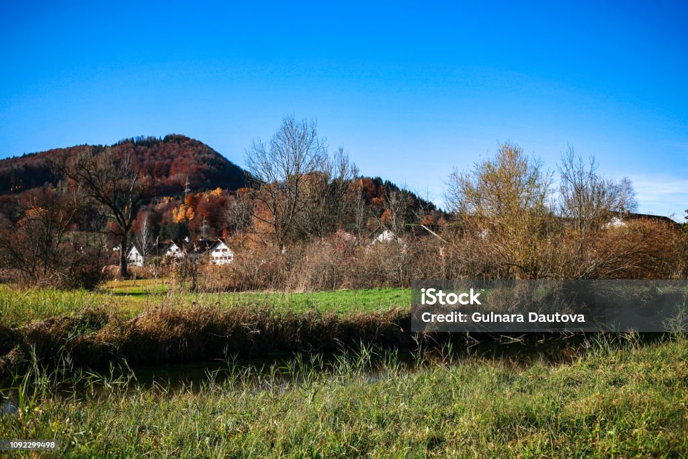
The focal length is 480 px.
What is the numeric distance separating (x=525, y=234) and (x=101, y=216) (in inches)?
1179

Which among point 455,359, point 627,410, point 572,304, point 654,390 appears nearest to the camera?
point 627,410

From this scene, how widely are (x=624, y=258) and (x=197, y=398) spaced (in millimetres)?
13717

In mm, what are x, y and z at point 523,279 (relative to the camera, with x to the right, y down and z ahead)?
(5071, 1403, 13477)

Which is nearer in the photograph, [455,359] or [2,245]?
[455,359]

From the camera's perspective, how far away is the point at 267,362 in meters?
9.50

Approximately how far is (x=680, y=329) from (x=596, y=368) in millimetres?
3309

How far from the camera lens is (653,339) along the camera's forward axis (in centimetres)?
1120

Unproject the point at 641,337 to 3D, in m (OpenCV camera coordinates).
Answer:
(6.27, 2.28, 10.08)

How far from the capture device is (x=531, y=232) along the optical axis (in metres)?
14.9

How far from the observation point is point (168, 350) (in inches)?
370

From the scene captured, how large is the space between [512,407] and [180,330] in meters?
6.92

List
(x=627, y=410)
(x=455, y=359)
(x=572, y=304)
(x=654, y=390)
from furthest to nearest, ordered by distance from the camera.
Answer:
(x=572, y=304), (x=455, y=359), (x=654, y=390), (x=627, y=410)

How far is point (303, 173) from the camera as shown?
28109mm

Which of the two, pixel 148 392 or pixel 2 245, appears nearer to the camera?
pixel 148 392

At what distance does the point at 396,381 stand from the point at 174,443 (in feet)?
9.67

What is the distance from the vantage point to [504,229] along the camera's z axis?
1501 cm

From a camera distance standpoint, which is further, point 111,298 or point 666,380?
point 111,298

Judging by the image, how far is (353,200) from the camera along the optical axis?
3512 centimetres

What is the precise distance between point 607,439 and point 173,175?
7119 centimetres

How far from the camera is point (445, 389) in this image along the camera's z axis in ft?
19.1

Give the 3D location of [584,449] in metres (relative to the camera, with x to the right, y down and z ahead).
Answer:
(1.95, 1.79, 3.87)

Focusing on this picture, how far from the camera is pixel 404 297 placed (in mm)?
14375
